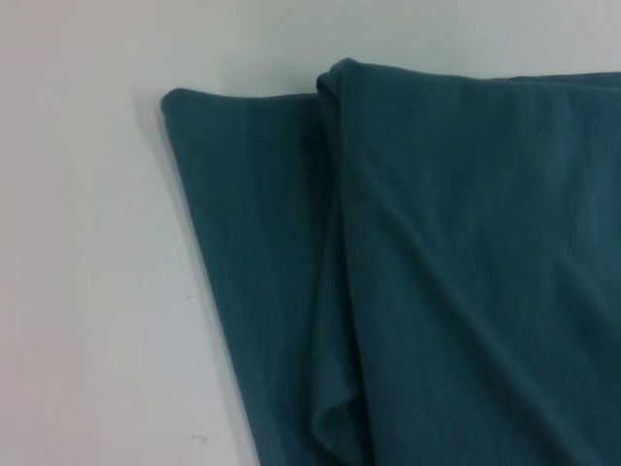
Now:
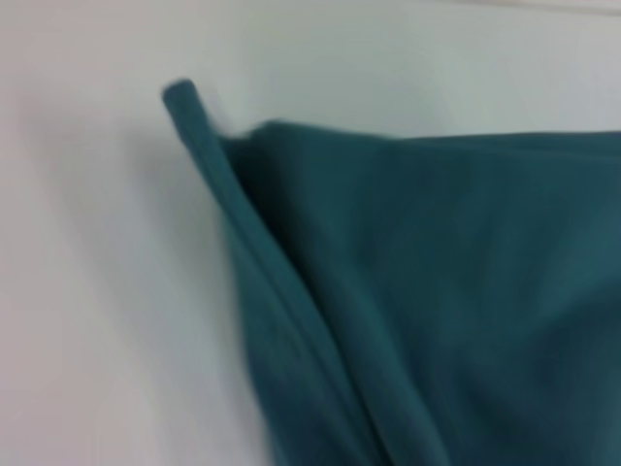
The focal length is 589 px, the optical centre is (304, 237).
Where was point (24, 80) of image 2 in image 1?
out of view
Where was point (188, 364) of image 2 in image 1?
[159, 348]
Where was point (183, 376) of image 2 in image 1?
[153, 362]
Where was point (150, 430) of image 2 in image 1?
[113, 423]
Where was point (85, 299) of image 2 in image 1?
[43, 275]
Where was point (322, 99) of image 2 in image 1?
[323, 52]
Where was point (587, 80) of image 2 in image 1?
out of view
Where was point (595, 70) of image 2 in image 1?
out of view
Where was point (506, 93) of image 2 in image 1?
[535, 45]
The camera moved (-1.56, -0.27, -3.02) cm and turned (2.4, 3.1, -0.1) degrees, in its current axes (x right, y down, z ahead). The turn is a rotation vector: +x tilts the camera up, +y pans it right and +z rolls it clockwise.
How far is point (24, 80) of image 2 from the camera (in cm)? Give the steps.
Same point in image 1: out of view, so can't triangulate
Depth ≈ 25.7 cm
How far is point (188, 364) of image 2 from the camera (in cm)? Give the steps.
Same point in image 1: (159, 348)
Lens distortion: small
With the camera's turn undone = (159, 348) rotated by (-2.4, -3.1, 0.1) degrees = (123, 375)
Disparity in x = 123 - 188 = -65 px
Pixels from centre = 123 - 304 = -181 px
Depth = (focal length * move right - pixels from centre * move ahead) / disparity = (589 * (-1.56) - (-181) * (-3.02)) / (-65) = (-918.84 - 546.62) / (-65) = -1465.46 / (-65) = 22.5 cm
